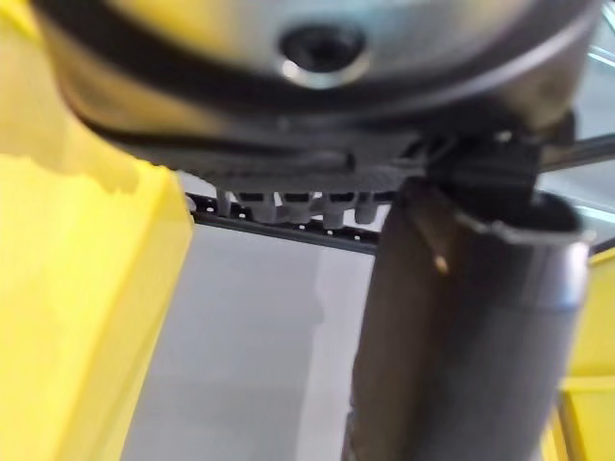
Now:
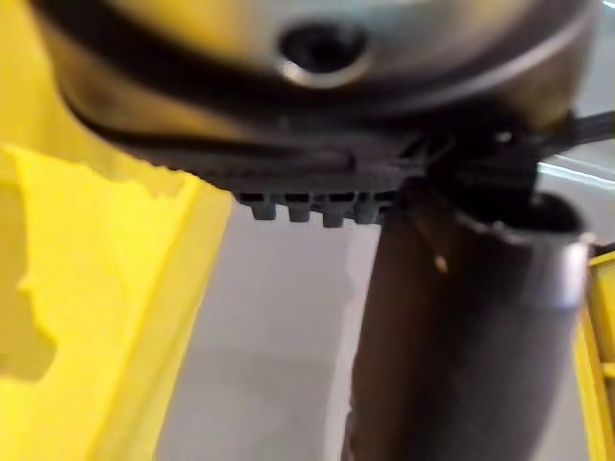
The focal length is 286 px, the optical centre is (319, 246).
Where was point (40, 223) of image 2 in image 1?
out of view
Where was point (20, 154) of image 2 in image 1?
out of view
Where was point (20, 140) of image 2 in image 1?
out of view
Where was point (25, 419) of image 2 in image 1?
out of view
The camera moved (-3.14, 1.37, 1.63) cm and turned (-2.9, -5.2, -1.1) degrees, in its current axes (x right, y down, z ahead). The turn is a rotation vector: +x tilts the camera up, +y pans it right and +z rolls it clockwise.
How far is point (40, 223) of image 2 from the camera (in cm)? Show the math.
Same point in image 1: out of view, so can't triangulate
Estimated depth: about 10.8 cm
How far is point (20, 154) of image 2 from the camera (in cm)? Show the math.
Same point in image 1: out of view, so can't triangulate
Estimated depth: about 9.2 cm
